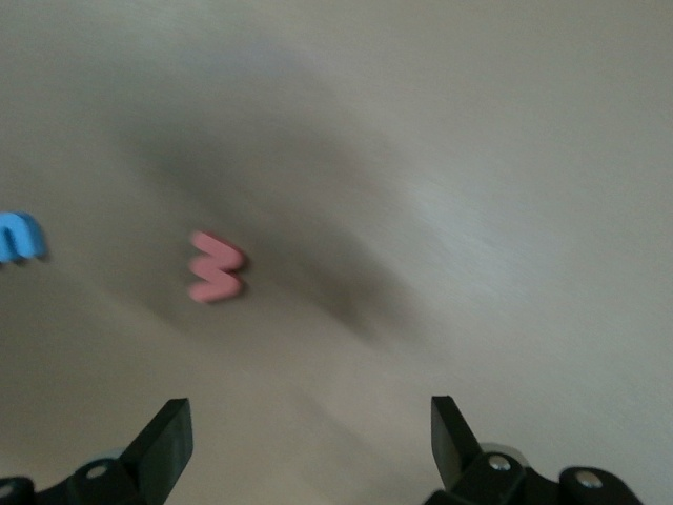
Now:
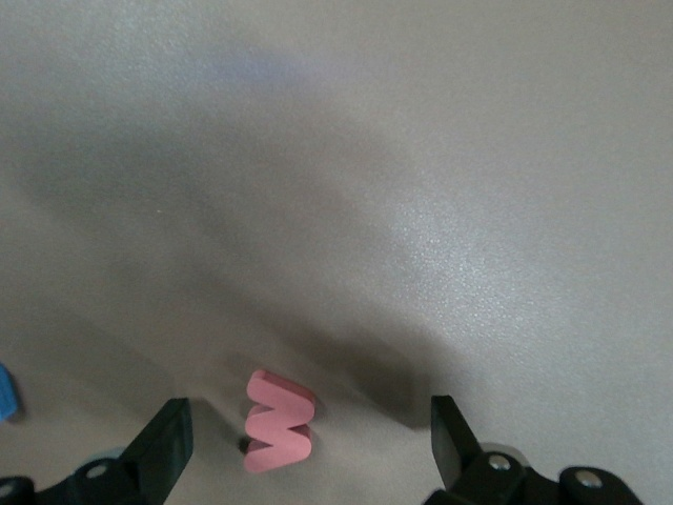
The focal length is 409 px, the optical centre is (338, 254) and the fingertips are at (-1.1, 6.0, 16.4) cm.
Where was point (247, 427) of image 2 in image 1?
[191, 266]
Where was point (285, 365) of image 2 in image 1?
[226, 232]
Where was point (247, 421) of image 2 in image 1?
[190, 261]
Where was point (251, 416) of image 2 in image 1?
[193, 258]
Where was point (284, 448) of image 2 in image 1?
[217, 283]
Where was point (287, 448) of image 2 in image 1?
[219, 283]
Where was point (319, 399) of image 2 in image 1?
[249, 257]
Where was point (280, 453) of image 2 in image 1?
[214, 287]
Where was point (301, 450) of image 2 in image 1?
[230, 286]
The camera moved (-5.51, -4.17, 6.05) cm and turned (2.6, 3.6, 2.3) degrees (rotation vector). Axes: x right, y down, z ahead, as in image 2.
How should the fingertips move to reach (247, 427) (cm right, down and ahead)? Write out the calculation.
Same point in image 1: (191, 266)
Lens distortion: small
With the camera's turn undone = (191, 266) rotated by (-2.6, -3.6, -2.3) degrees = (162, 292)
Shift in y = 292 - 427 = -135 px
Pixels from centre = 292 - 254 = 38 px
Depth = (focal length · move down - pixels from centre · move ahead) / shift = (409 · (-4.17) - 38 · 6.05) / (-135) = (-1705.53 - 229.9) / (-135) = -1935.43 / (-135) = 14.3 cm
Right of the camera = (x - centre x) · depth / focal length = (247 - 338) · 14.3 / 409 = -3.2 cm
Down from the camera = (y - centre y) · depth / focal length = (427 - 254) · 14.3 / 409 = 6.0 cm
From the fingertips = (right, down, depth) - fingertips = (-3.2, 6.0, 14.3) - (-1.1, 6.0, 16.4) = (-2.1, 0.0, -2.1) cm
Between the fingers? maybe
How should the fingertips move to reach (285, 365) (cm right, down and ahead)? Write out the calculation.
Same point in image 1: (226, 232)
Lens distortion: small
With the camera's turn undone = (226, 232) rotated by (-2.6, -3.6, -2.3) degrees = (198, 255)
Shift in y = 255 - 365 = -110 px
Pixels from centre = 255 - 254 = 1 px
Depth = (focal length · move down - pixels from centre · move ahead) / shift = (409 · (-4.17) - 1 · 6.05) / (-110) = (-1705.53 - 6.05) / (-110) = -1711.58 / (-110) = 15.6 cm
Right of the camera = (x - centre x) · depth / focal length = (285 - 338) · 15.6 / 409 = -2.0 cm
Down from the camera = (y - centre y) · depth / focal length = (365 - 254) · 15.6 / 409 = 4.2 cm
From the fingertips = (right, down, depth) - fingertips = (-2.0, 4.2, 15.6) - (-1.1, 6.0, 16.4) = (-0.9, -1.8, -0.8) cm
Between the fingers? maybe
